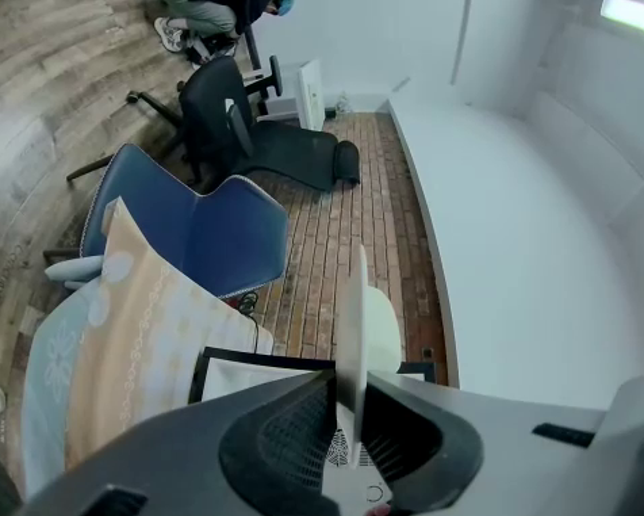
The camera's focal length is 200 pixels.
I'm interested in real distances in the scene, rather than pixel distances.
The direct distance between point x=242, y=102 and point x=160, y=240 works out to 888 mm.
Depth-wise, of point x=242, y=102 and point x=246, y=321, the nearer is point x=246, y=321.
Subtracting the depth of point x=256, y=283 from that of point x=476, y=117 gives 780 mm.
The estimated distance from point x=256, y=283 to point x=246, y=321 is 143 mm.
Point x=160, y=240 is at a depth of 659 mm.
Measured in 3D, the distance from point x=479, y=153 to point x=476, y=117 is 874 mm.
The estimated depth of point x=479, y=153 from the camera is 1117 mm.
